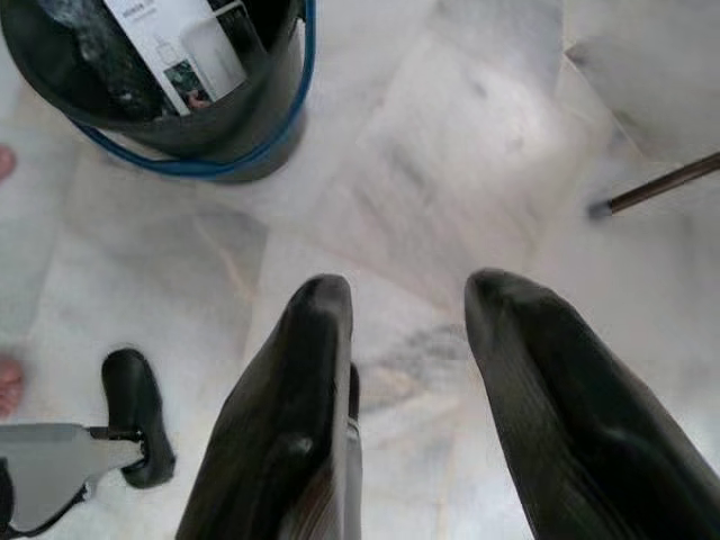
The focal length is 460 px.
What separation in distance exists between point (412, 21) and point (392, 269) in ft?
1.298

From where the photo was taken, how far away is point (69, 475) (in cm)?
45.0

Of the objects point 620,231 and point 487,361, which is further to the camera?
point 620,231

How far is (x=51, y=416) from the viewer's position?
2.176 feet

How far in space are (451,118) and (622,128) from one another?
261 mm

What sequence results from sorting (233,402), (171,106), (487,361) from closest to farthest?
(233,402)
(487,361)
(171,106)

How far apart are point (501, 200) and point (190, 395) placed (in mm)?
536

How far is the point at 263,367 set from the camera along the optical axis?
66 mm

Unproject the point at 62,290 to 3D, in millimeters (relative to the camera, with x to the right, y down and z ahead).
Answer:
(-446, 35, 682)

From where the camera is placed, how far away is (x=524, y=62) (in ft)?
2.317

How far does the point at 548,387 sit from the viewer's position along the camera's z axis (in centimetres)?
6.3

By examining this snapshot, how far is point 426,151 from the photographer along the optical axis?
2.268 ft

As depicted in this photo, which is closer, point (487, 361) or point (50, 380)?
point (487, 361)

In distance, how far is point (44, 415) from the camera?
66.4 centimetres

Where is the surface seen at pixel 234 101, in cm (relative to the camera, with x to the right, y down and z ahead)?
(-11.6, -15.3, 42.2)

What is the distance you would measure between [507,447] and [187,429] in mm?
662

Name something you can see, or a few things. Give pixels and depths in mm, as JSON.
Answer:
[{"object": "white printed box", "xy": [181, 44], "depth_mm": 546}]

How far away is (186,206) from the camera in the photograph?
688 mm
